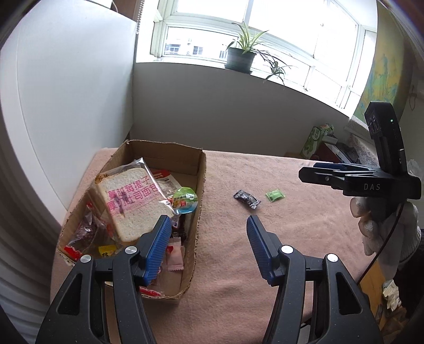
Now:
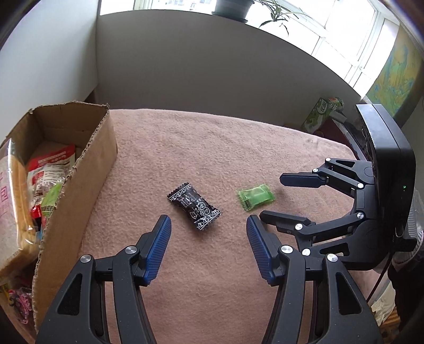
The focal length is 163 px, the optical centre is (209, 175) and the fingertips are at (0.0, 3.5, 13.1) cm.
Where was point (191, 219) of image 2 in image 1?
[247, 205]
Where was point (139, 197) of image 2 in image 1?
[220, 197]
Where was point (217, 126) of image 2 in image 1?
[247, 160]
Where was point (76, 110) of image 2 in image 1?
[174, 148]
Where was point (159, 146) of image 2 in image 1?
[221, 172]
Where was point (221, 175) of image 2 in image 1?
[255, 186]
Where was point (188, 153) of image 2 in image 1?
[237, 175]
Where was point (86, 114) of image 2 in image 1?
[183, 152]
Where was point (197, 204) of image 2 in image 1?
[249, 198]
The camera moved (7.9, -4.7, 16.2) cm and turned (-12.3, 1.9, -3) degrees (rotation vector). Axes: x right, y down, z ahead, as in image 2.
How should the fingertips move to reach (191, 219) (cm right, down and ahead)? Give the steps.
Match in image 1: (247, 205)
Lens distortion: too large to triangulate
Depth by eye: about 14.8 cm
Right of the camera = (x - centre x) * depth / focal length = (191 - 209) * 14.8 / 163 = -1.6 cm
Down from the camera = (y - centre y) * depth / focal length = (219 - 175) * 14.8 / 163 = 4.0 cm
From the fingertips = (right, down, depth) - fingertips = (-1.6, 4.0, 14.8) - (0.0, 3.5, 13.1) = (-1.6, 0.5, 1.7) cm
Would the fingertips close on that exact spot? no
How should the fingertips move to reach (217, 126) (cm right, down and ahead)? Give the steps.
Match in image 1: (247, 160)
Lens distortion: too large to triangulate
Depth by eye: about 24.4 cm
Right of the camera: about 1.4 cm
Down from the camera: about -7.6 cm
From the fingertips = (right, down, depth) - fingertips = (1.4, -7.6, 24.4) - (0.0, 3.5, 13.1) = (1.4, -11.1, 11.3) cm
Would the fingertips close on that exact spot? no
